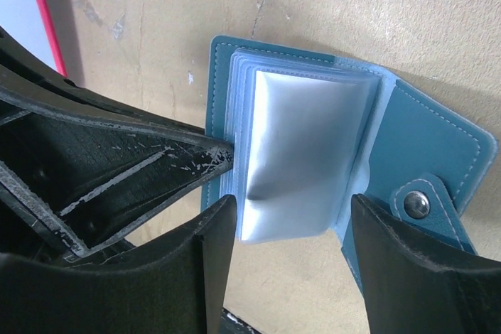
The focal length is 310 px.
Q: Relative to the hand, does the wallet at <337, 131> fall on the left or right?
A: right
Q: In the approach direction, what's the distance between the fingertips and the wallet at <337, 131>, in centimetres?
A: 2.2
